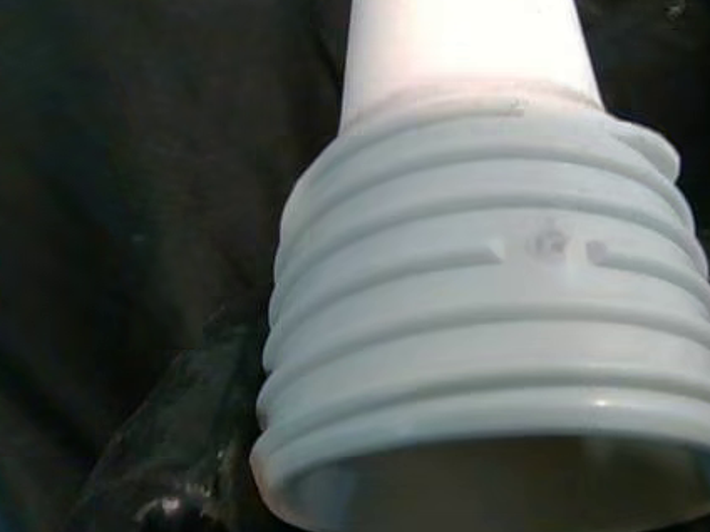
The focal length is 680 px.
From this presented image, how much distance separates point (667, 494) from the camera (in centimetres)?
6.7

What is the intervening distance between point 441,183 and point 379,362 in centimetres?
1.7

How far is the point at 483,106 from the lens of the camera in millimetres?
65

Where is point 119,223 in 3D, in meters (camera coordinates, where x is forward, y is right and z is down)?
(0.113, -0.038, -0.007)

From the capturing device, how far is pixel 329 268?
0.207ft

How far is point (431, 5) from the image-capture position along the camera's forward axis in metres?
0.080

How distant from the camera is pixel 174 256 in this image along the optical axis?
0.109 metres

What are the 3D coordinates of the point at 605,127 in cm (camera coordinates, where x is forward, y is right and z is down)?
(6.4, 2.4, -1.3)

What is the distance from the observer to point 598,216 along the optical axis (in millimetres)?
59

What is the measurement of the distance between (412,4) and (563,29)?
1.9 cm

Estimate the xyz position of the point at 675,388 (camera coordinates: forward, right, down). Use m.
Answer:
(0.054, 0.026, 0.010)

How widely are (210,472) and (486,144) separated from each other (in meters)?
0.038

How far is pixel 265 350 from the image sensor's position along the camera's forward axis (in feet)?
0.223

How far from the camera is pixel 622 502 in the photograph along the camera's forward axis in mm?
70

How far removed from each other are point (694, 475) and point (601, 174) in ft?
0.101

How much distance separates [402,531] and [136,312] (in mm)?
55

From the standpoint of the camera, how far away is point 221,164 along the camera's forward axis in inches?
4.71

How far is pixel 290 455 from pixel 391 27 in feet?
0.165
